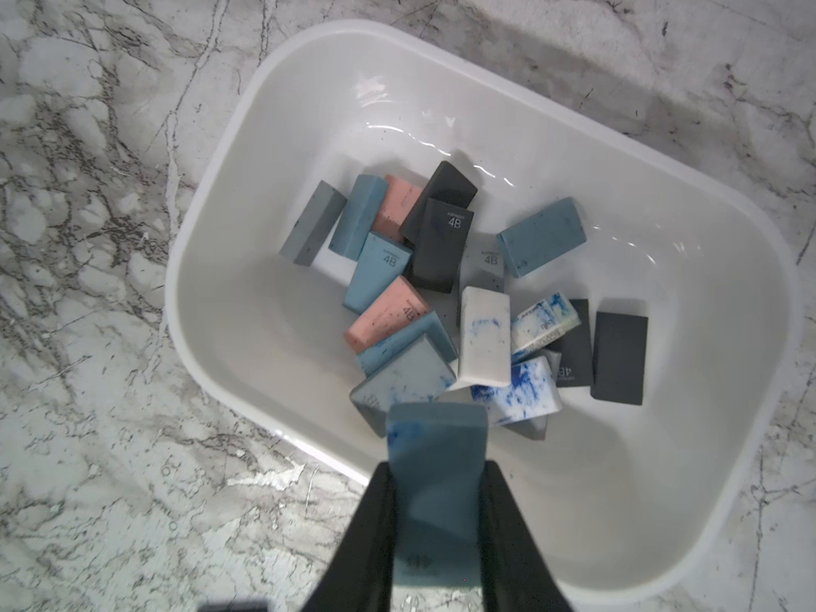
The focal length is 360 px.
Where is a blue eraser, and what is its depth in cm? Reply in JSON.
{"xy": [548, 233], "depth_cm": 19.5}
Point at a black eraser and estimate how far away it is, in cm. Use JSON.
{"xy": [619, 353], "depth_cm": 19.6}
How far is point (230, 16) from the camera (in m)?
0.231
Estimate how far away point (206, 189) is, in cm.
15.6
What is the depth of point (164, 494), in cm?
21.8
